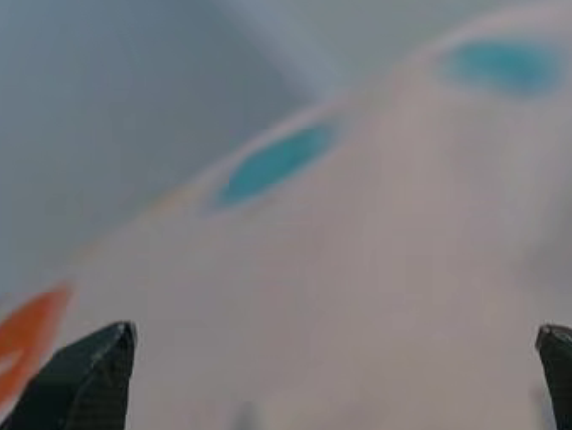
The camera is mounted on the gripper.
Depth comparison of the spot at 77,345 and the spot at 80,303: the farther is the spot at 80,303.
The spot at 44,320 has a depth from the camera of 24.0 cm.
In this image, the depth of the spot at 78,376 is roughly 8.7 cm.
